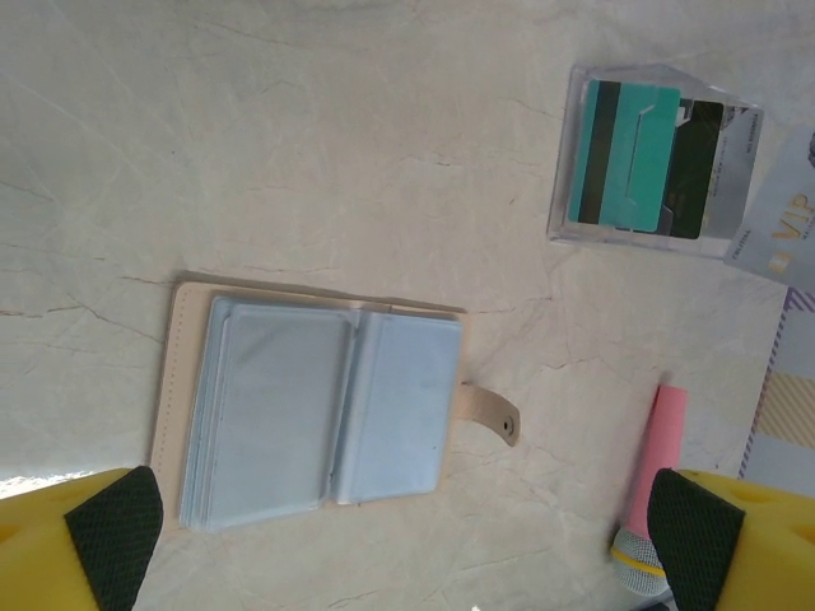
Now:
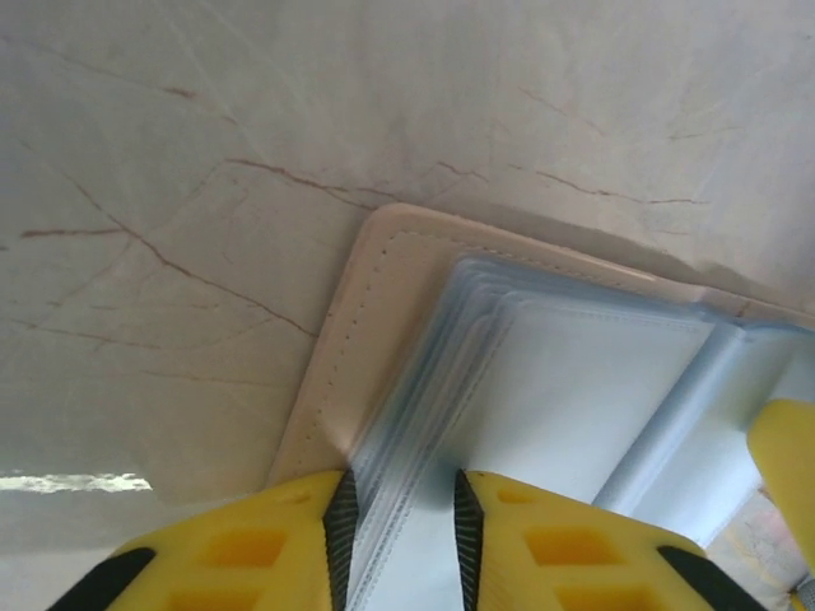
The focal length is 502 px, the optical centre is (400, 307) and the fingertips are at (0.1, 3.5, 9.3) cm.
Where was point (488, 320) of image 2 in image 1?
[228, 321]
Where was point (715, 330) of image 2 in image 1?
[362, 315]
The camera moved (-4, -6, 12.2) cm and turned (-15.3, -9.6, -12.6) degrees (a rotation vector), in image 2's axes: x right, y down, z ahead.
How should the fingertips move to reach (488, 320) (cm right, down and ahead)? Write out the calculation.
Same point in image 1: (228, 321)
Lens distortion: small
Without the rotation = (228, 321) rotated by (15.3, 9.6, 12.6) degrees = (329, 159)
Disparity in y = 159 − 320 = -161 px
Pixels from centre = 159 − 307 = -148 px
Depth = (focal length × move down − pixels from centre × move ahead) ÷ disparity = (502 × (-6) − (-148) × 12.2) ÷ (-161) = (-3012 − (-1805.6)) ÷ (-161) = -1206.4 ÷ (-161) = 7.5 cm
Right of the camera = (x − centre x) × depth ÷ focal length = (488 − 400) × 7.5 ÷ 502 = 1.3 cm
Down from the camera = (y − centre y) × depth ÷ focal length = (320 − 307) × 7.5 ÷ 502 = 0.2 cm
Offset = (right, down, depth) − fingertips = (1.3, 0.2, 7.5) − (0.1, 3.5, 9.3) = (1.2, -3.3, -1.8) cm
Would closing now pinch that exact spot? no
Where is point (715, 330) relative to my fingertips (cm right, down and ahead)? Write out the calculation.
Same point in image 1: (362, 315)
Lens distortion: small
Without the rotation = (362, 315) rotated by (15.3, 9.6, 12.6) degrees = (461, 180)
Disparity in x = 461 − 715 = -254 px
Pixels from centre = 461 − 400 = 61 px
Depth = (focal length × move right − pixels from centre × move ahead) ÷ disparity = (502 × (-4) − 61 × 12.2) ÷ (-254) = (-2008 − 744.2) ÷ (-254) = -2752.2 ÷ (-254) = 10.8 cm
Right of the camera = (x − centre x) × depth ÷ focal length = (715 − 400) × 10.8 ÷ 502 = 6.8 cm
Down from the camera = (y − centre y) × depth ÷ focal length = (330 − 307) × 10.8 ÷ 502 = 0.5 cm
Offset = (right, down, depth) − fingertips = (6.8, 0.5, 10.8) − (0.1, 3.5, 9.3) = (6.7, -3.0, 1.5) cm
Would closing now pinch that exact spot? no
